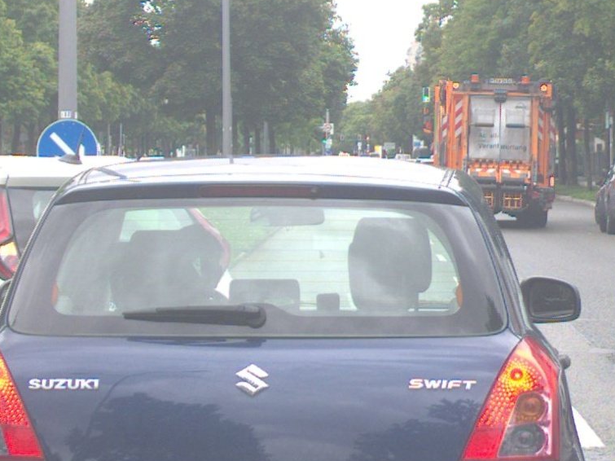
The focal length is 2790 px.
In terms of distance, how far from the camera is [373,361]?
680 cm

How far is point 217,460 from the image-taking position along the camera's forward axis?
669 centimetres

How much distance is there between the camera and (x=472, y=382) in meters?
6.81

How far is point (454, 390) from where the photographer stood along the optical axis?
6.78 metres

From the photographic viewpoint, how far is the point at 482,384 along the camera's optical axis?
267 inches

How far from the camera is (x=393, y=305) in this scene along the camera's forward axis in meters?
7.15

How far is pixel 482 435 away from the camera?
6.77 metres

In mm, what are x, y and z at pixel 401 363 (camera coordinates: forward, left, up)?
(6683, -224, -317)

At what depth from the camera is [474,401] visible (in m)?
6.74

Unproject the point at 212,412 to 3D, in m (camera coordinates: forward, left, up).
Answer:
(6.74, 0.23, -0.44)

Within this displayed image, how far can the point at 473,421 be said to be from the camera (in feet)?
22.2
